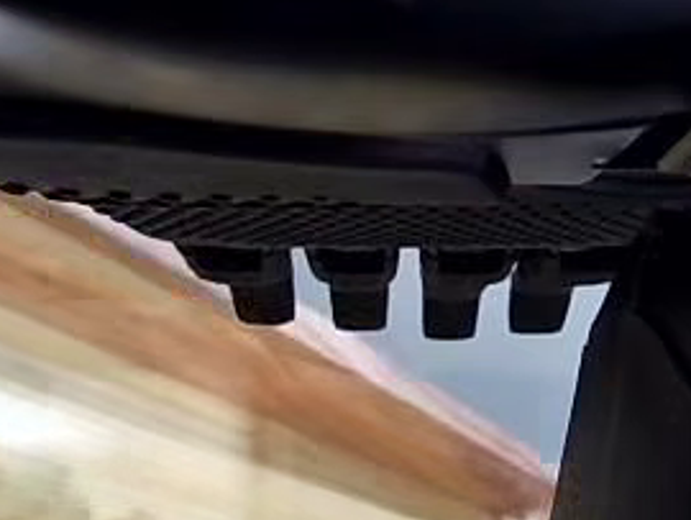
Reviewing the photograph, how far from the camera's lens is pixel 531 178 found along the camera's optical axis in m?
0.064

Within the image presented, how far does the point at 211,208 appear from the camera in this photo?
7.7 centimetres

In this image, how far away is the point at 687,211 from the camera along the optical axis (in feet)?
0.198

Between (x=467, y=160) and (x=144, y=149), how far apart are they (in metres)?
0.025

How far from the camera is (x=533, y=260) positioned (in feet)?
0.335

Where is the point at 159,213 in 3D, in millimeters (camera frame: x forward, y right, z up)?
(81, -19, 4)

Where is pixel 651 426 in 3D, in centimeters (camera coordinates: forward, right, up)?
(5.1, 2.2, -1.2)

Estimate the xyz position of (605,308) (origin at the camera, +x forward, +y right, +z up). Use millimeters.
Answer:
(65, 23, -4)

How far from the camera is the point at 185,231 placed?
0.287ft

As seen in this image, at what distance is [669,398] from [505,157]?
0.073 ft

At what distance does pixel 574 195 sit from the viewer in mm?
68

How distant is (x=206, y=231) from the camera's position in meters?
0.086

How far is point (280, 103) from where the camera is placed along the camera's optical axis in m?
0.055

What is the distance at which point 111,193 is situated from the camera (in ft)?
0.243

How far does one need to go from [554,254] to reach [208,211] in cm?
4.5
